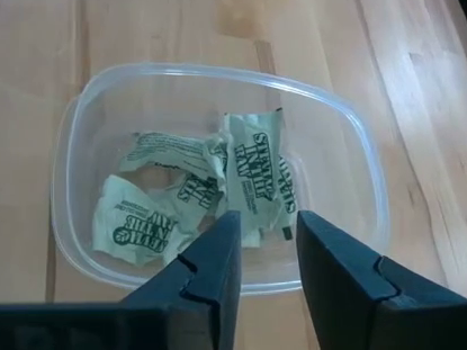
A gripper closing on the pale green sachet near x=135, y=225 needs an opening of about 4.0 cm.
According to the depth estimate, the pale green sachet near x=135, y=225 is 16.4 cm from the camera.
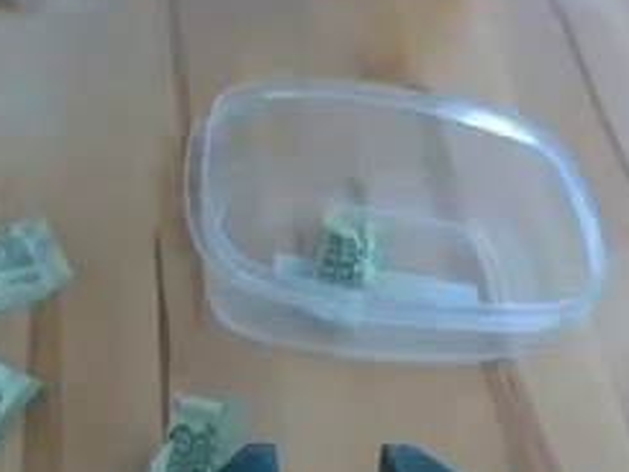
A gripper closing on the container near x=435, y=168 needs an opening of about 10.1 cm.
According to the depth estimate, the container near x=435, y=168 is 36.4 cm from the camera.
